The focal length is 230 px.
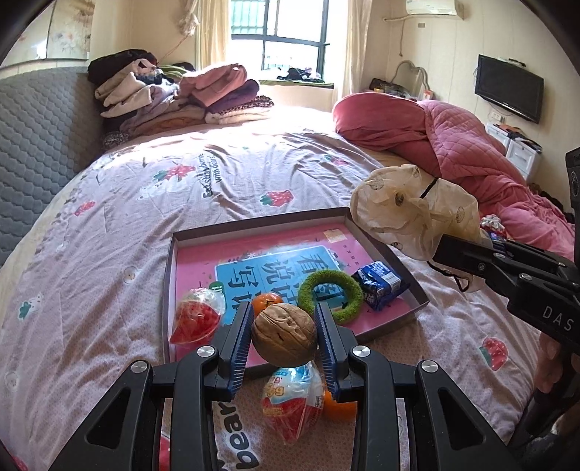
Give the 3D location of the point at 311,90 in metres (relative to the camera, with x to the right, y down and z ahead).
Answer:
(0.273, -1.856, 2.493)

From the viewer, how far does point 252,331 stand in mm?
104

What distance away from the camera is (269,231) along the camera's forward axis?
0.369 m

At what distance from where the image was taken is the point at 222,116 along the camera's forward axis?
101.8 centimetres

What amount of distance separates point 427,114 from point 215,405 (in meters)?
1.086

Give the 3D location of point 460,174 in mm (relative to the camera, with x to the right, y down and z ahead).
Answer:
(528, -197, 544)

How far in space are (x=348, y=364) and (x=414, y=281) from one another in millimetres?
236

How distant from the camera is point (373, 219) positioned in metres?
0.126

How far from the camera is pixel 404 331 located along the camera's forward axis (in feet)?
0.774

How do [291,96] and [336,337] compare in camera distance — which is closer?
[336,337]

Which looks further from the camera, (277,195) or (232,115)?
(232,115)

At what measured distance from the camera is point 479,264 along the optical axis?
97 mm

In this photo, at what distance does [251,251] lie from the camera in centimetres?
33.5

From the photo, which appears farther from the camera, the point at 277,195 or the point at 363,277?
the point at 277,195

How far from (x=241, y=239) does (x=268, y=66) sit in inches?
133.35

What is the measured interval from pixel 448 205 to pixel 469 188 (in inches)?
26.58

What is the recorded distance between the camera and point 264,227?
36.5cm
